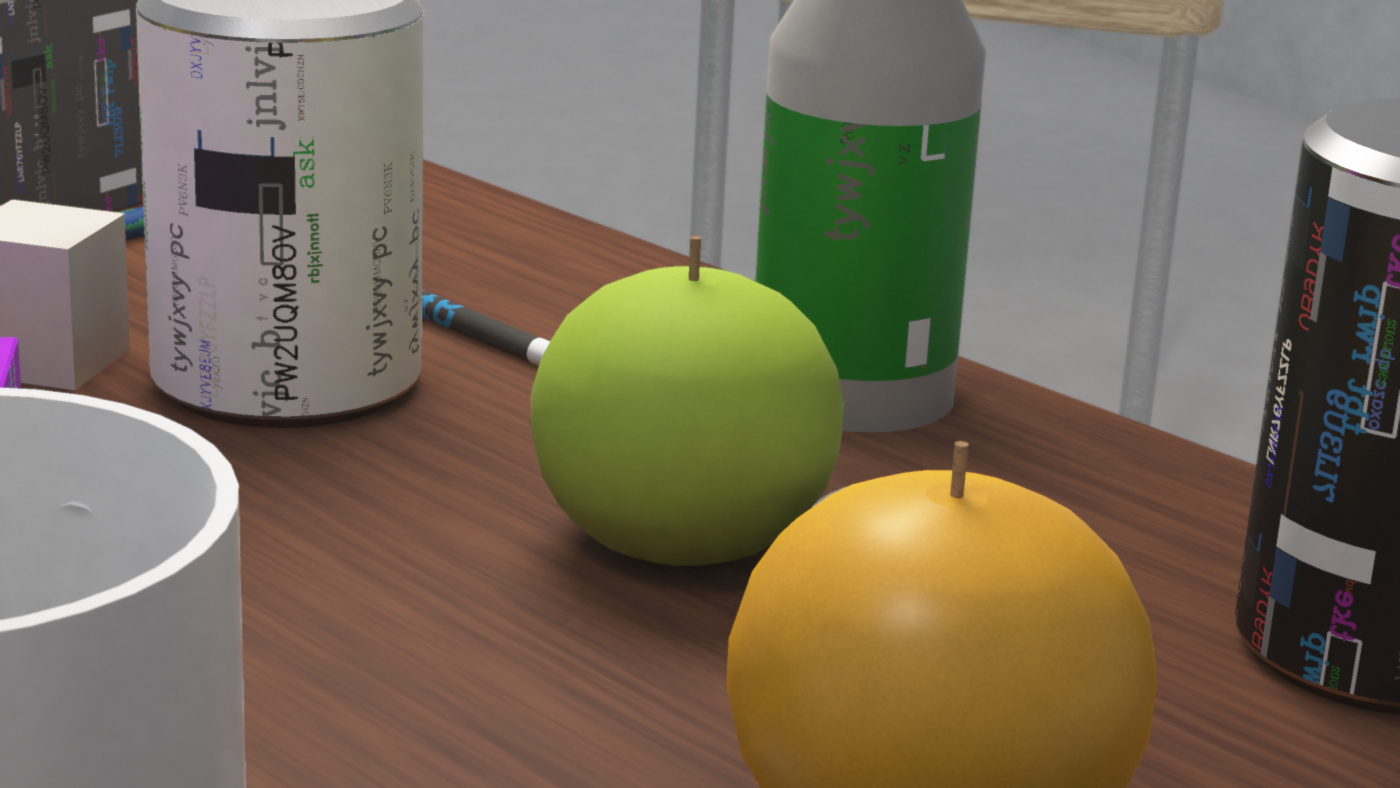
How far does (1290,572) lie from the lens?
52.8 centimetres

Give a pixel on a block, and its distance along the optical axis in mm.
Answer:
[63, 290], 654 mm

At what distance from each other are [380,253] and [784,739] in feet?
0.817

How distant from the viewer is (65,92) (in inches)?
30.69

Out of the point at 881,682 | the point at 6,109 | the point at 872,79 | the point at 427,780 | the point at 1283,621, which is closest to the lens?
the point at 881,682

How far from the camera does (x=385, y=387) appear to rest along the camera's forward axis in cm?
65.4

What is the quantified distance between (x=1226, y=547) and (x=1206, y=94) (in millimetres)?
3032

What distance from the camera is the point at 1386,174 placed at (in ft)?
1.606

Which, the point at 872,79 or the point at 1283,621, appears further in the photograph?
the point at 872,79

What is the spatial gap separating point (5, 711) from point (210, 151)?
0.327 metres

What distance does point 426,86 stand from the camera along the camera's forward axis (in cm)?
337.1

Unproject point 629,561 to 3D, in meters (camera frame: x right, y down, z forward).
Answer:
(-0.017, 0.040, 0.581)

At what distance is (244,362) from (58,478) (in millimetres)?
257

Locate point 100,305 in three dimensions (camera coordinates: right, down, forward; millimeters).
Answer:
(-165, -24, 673)

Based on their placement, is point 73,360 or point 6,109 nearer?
point 73,360

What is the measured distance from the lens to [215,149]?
616mm

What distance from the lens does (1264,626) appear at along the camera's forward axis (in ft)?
1.767

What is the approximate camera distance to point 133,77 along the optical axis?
803 millimetres
